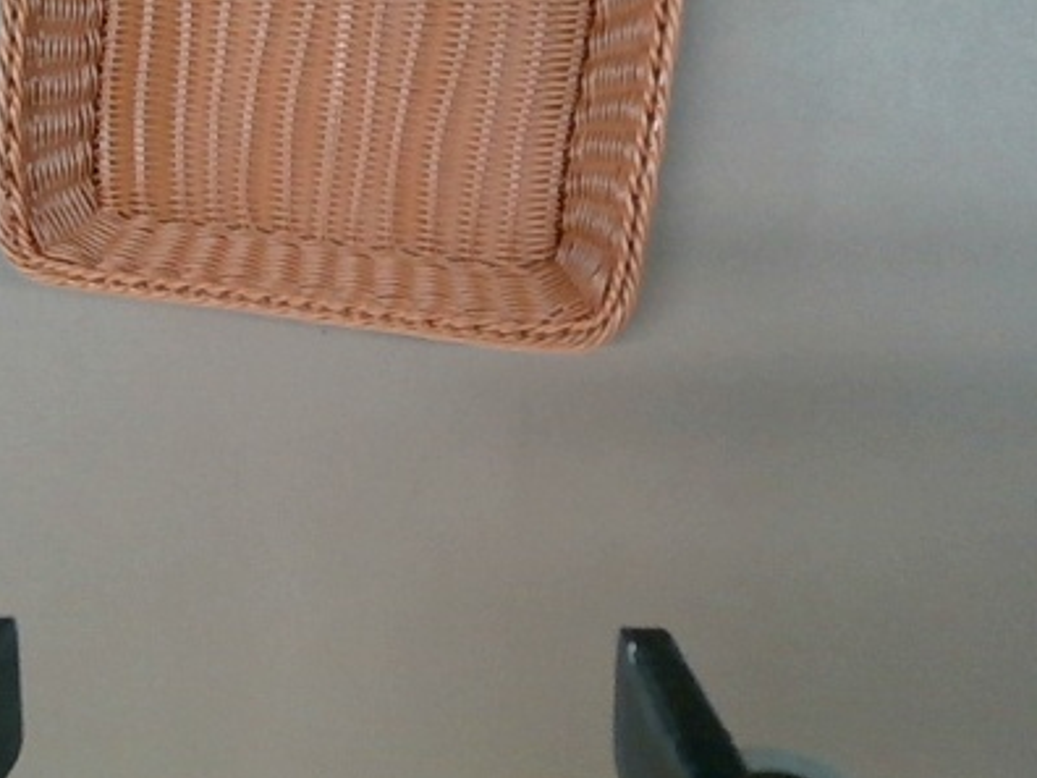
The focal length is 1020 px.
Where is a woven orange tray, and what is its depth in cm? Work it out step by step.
Position in the image: (331, 77)
Endpoints: (4, 34), (664, 122)
Span in the image = sqrt((664 - 4)^2 + (122 - 34)^2) = 666 px
True span ≈ 34.3 cm
Distance = focal length * true span / span in the image = 1020 * 34.3 / 666 = 52.5 cm
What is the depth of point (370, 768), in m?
0.658
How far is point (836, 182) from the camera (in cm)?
58.5
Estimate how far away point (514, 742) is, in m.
0.652
